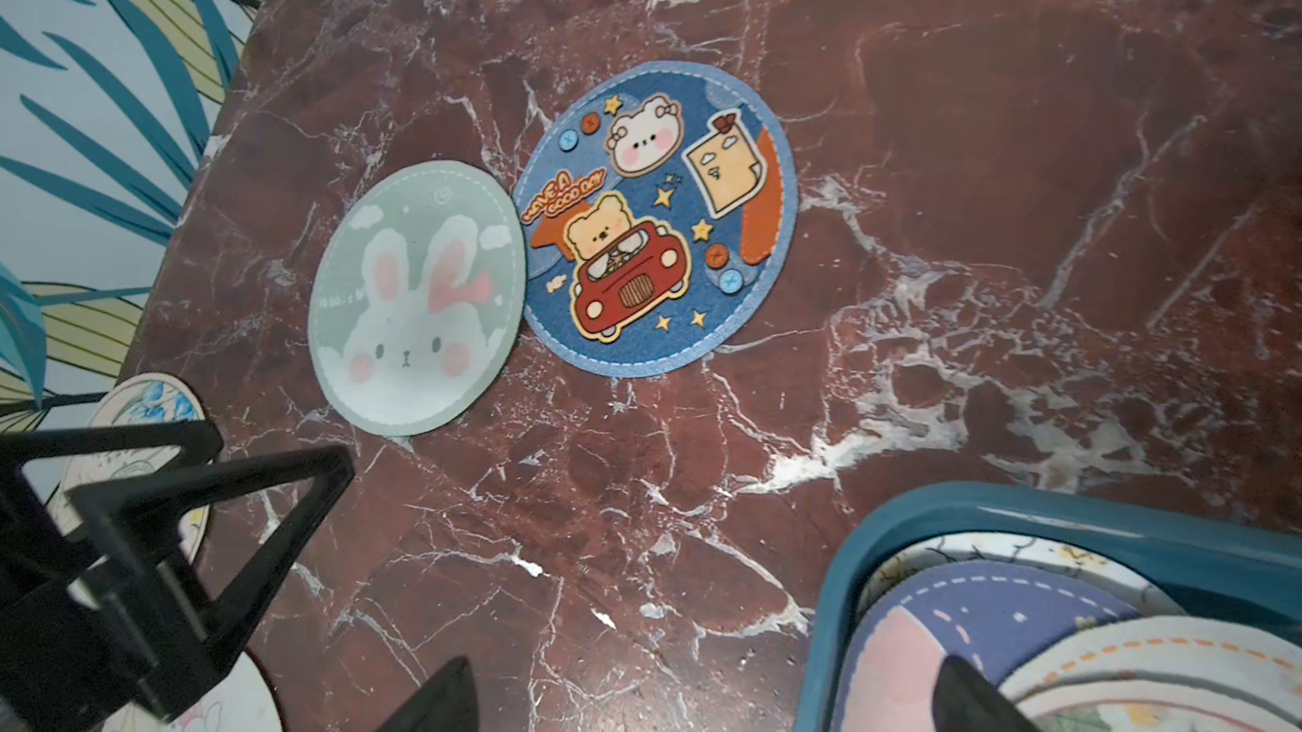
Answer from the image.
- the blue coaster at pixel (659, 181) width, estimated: 17.0 cm.
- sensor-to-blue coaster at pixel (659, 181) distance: 31.2 cm.
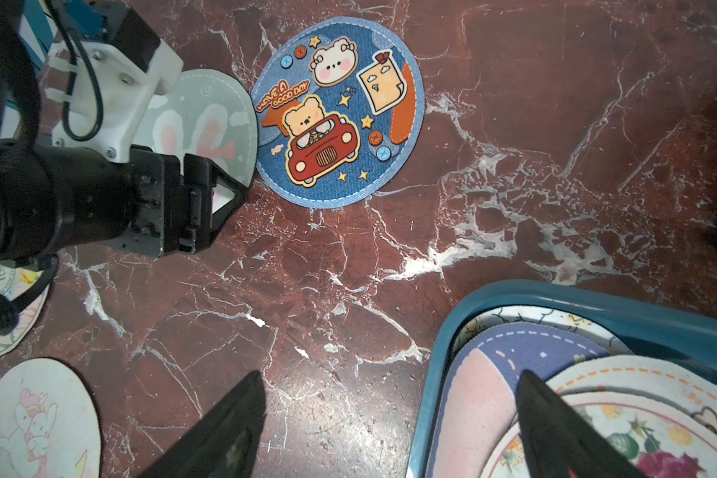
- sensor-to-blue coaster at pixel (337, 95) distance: 27.7 cm.
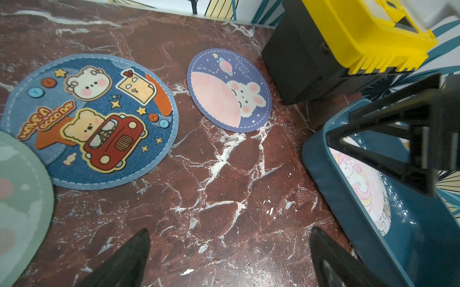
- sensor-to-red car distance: 20.2 cm.
